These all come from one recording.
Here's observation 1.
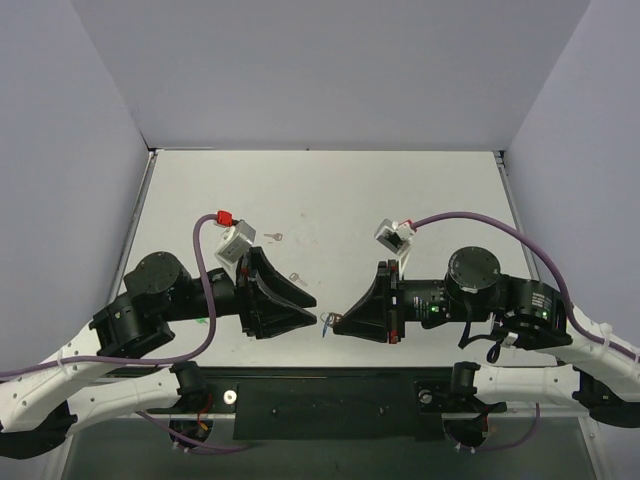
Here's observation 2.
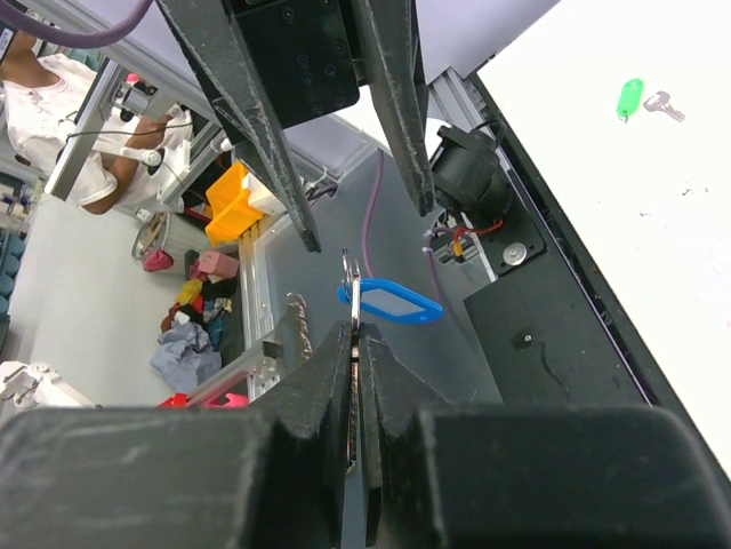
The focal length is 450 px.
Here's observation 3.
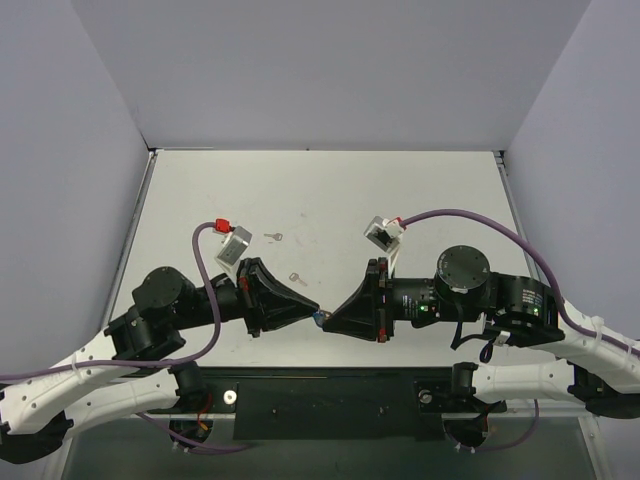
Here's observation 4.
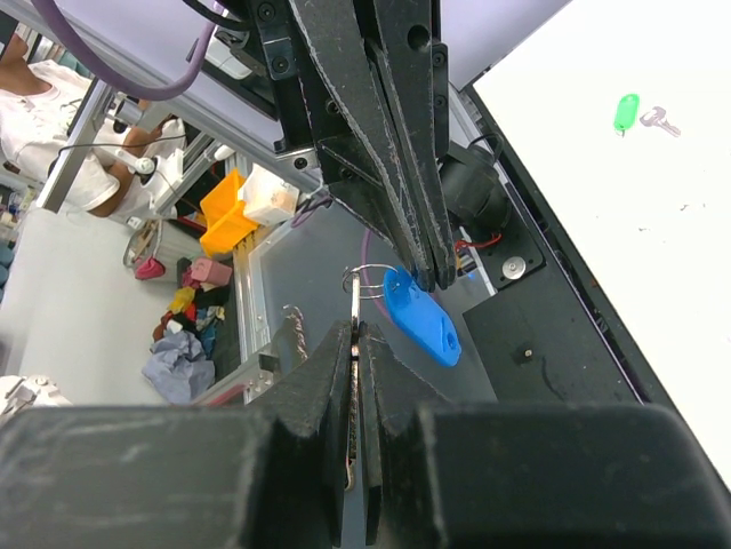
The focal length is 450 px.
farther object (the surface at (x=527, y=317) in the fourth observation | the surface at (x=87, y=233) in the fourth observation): the surface at (x=87, y=233) in the fourth observation
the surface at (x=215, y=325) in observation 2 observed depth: 8 feet
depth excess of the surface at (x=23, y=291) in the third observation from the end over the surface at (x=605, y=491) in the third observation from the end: 7 feet
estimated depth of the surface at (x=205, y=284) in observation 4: 8 feet
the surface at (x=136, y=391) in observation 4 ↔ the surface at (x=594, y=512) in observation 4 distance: 8 feet
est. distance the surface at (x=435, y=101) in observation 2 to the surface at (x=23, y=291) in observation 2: 7 feet
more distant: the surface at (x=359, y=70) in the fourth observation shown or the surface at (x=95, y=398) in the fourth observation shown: the surface at (x=95, y=398) in the fourth observation shown
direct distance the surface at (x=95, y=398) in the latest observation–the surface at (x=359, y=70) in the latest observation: 8 feet
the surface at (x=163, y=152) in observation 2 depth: 4 feet
